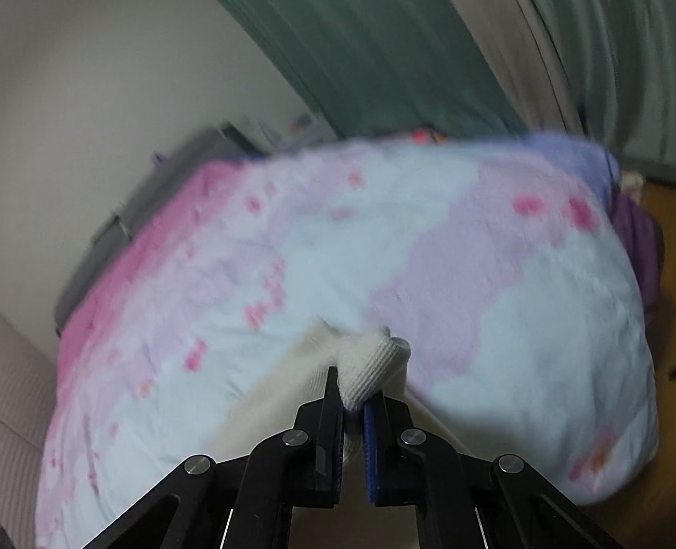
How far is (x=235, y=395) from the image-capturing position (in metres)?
0.336

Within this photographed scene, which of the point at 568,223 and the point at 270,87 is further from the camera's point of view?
the point at 270,87

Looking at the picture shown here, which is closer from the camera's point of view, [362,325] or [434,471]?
[434,471]

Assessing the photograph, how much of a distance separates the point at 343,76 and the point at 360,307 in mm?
1663

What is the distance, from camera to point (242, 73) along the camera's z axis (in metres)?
1.947

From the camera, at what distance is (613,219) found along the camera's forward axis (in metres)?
0.272

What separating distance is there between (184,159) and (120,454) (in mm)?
1840

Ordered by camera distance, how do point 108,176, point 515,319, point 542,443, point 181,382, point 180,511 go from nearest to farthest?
point 180,511 < point 542,443 < point 515,319 < point 181,382 < point 108,176

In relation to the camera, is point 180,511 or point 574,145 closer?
point 180,511

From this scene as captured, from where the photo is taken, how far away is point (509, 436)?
16.9cm

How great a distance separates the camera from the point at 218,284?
0.579 meters

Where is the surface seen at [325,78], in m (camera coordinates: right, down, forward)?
(-0.081, -1.156, 1.643)

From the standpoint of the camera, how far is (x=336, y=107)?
183.2cm

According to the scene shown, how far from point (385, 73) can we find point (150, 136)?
1611 mm

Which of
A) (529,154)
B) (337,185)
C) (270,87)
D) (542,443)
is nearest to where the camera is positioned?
(542,443)

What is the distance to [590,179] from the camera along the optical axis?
0.930ft

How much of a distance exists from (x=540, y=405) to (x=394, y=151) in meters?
0.456

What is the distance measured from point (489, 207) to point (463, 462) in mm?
275

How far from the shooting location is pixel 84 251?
5.945 ft

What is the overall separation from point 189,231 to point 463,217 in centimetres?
97.2

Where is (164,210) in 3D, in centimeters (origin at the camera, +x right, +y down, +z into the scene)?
(-93.0, -35.0, 152.1)

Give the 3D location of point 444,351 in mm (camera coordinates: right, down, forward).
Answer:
(84, 60, 241)

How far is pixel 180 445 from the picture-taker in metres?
0.349
